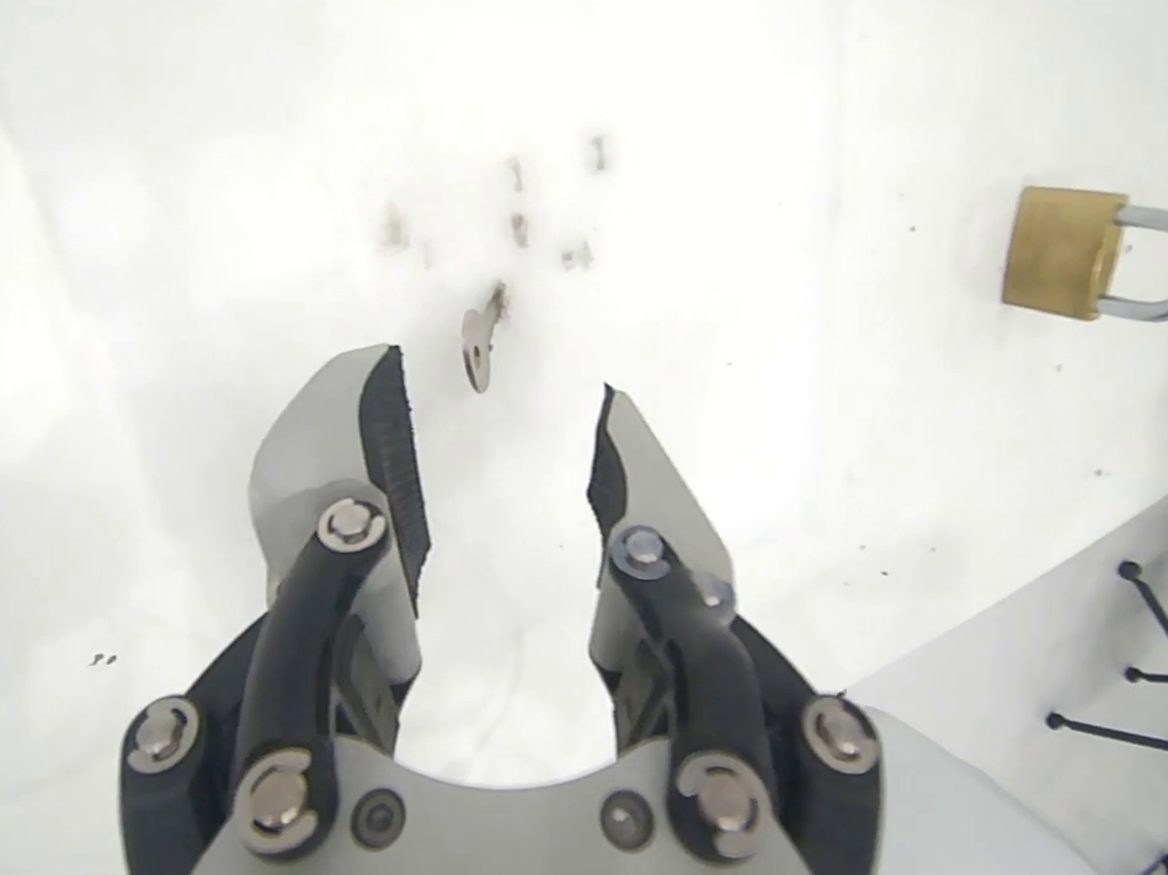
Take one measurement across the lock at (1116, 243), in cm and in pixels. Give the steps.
True size ≈ 4.1 cm
Opposite edges: (1106, 316), (1123, 194)
Size in pixels = sqrt((1123 - 1106)^2 + (316 - 194)^2) = 123 px
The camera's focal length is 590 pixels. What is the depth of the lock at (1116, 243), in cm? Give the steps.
Distance = focal length * true size / size in pixels = 590 * 4.1 / 123 = 19.7 cm
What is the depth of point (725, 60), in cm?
15.6
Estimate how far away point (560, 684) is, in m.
0.218
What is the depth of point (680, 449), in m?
0.196
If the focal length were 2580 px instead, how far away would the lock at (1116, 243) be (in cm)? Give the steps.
Distance = focal length * true size / size in pixels = 2580 * 4.1 / 123 = 86.0 cm
